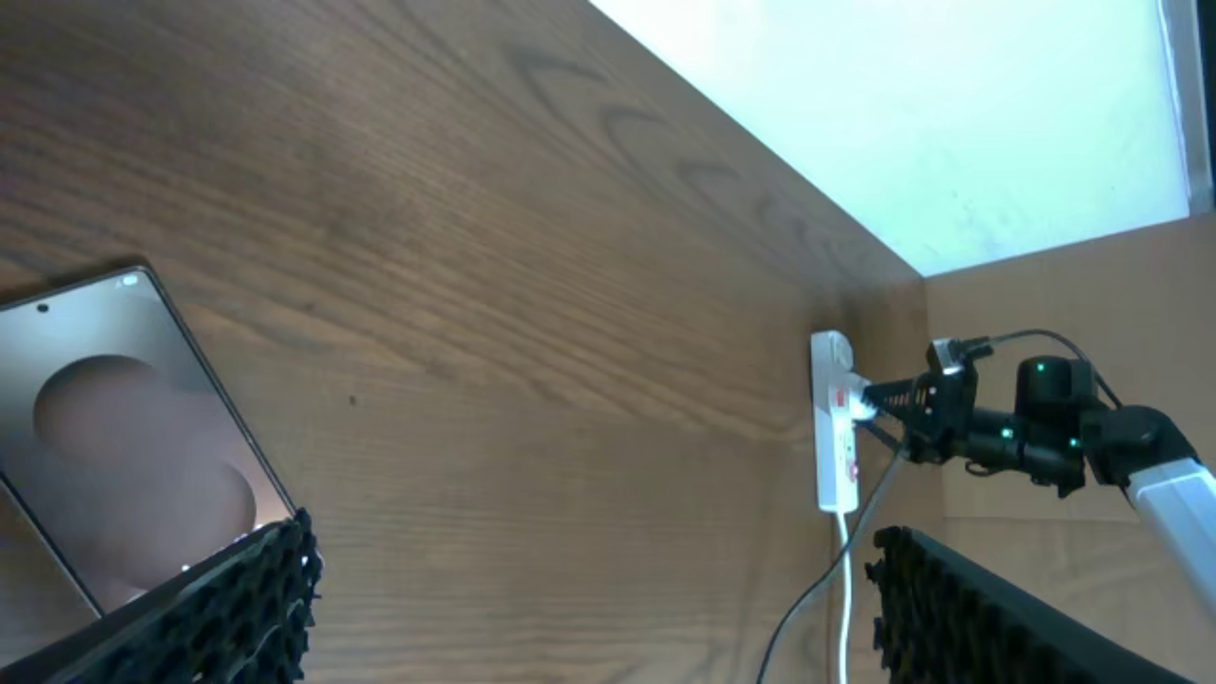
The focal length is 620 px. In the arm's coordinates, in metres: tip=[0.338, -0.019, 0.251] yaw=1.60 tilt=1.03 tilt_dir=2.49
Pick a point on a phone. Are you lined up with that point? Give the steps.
Phone: pixel (141, 483)
Spot straight below the gripper: (184, 528)
Gap right in the image ≈ -0.018 m
Gap up in the image ≈ 0.019 m
Image right, in the arm's axes = (cos(yaw), sin(yaw)) = (cos(1.60), sin(1.60)) = (-0.029, 1.000)
Image up, in the arm's axes = (-sin(yaw), cos(yaw)) = (-1.000, -0.029)
Move = gap right * image right + gap up * image up = -0.018 * (-0.029, 1.000) + 0.019 * (-1.000, -0.029) = (-0.018, -0.019) m
Target = tip + move = (0.338, -0.019) + (-0.018, -0.019) = (0.320, -0.038) m
Distance to move = sqrt((-0.018)^2 + (-0.019)^2) = 0.026 m
Lined up (within 0.02 m)? 0.026 >= 0.02, so no
